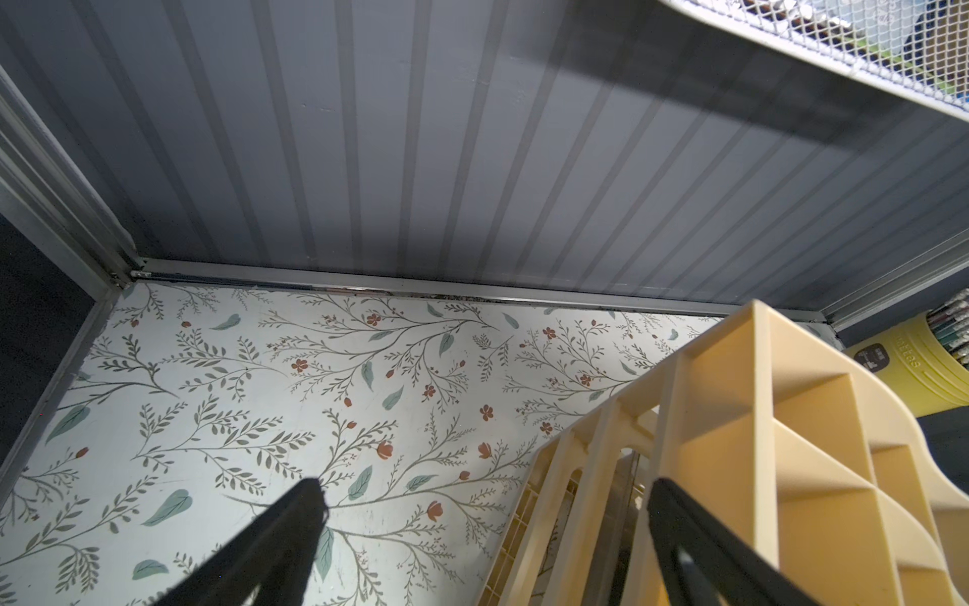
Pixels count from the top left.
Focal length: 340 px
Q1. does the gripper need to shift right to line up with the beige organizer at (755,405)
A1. Yes.

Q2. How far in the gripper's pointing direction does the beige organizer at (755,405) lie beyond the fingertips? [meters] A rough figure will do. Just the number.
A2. 0.05

